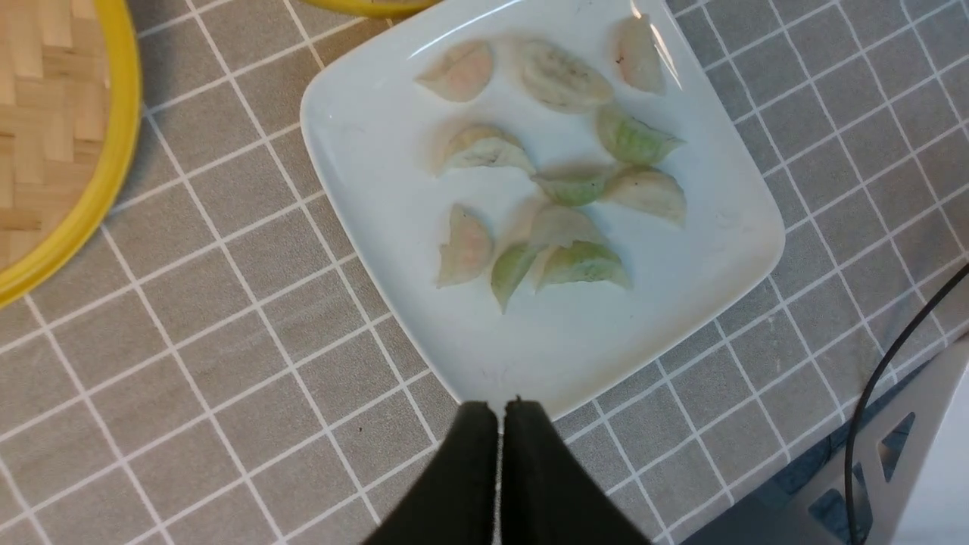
<question>How wide is the pale dumpling seen at (456, 78), so I know how far to open the claw? Reply in plain English.</question>
<answer>A gripper closing on the pale dumpling seen at (456, 78) needs an opening of about 4.1 centimeters.</answer>
<question>How far off is the pale dumpling seen at (456, 78) from whoever took this picture? Reply in plain English.</question>
<answer>The picture puts the pale dumpling seen at (456, 78) at a depth of 38.9 centimeters.</answer>
<question>What depth would a depth sensor at the camera report for the plate seen at (577, 334)? Reply in plain English.</question>
<answer>The plate seen at (577, 334) is at a depth of 39.4 centimeters.</answer>
<question>distance between the pale dumpling seen at (456, 78) and the plate seen at (577, 334)? Reply in plain English.</question>
<answer>The distance separating the pale dumpling seen at (456, 78) and the plate seen at (577, 334) is roughly 16.2 centimeters.</answer>
